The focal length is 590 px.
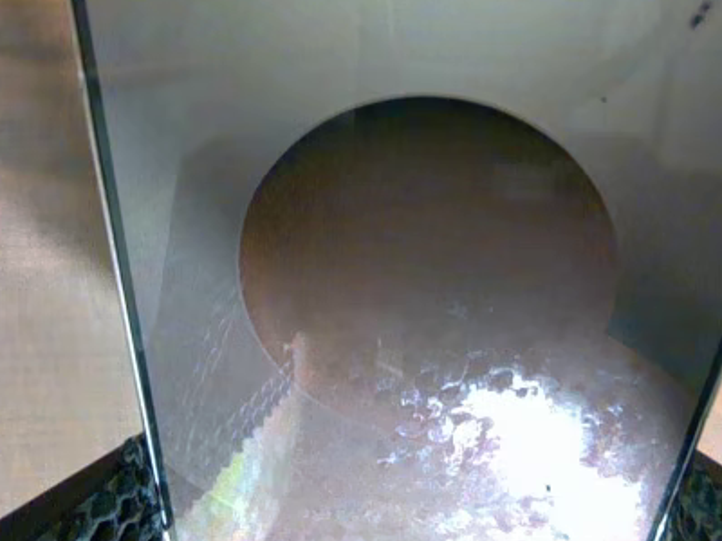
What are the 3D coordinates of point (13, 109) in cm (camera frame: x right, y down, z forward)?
(-5.2, -2.4, 9.3)

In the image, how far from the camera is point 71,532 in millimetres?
77

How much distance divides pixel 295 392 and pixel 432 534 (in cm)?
4.1

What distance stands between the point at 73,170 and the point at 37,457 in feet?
0.229

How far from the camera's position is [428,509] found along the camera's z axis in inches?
4.04

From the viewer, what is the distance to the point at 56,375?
0.395 ft

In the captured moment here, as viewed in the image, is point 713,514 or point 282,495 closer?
point 713,514

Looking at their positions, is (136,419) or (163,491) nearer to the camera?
(163,491)

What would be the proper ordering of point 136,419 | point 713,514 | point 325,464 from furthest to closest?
point 136,419 > point 325,464 > point 713,514

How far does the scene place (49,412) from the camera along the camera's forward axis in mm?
125

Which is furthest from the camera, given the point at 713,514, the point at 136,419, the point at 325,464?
the point at 136,419

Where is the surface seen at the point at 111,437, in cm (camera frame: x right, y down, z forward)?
(-5.3, 3.6, 13.0)

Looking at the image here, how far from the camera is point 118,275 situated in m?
0.109

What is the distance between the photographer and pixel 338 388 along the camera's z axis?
0.293ft

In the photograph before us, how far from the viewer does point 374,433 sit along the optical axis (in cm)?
9.4

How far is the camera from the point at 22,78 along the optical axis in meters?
0.090

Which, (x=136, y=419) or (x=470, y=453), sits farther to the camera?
(x=136, y=419)

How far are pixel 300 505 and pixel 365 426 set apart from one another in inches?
0.94

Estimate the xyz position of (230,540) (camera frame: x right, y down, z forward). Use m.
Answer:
(-0.024, 0.051, 0.112)

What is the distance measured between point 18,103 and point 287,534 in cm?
8.5

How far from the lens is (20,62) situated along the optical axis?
0.293 ft
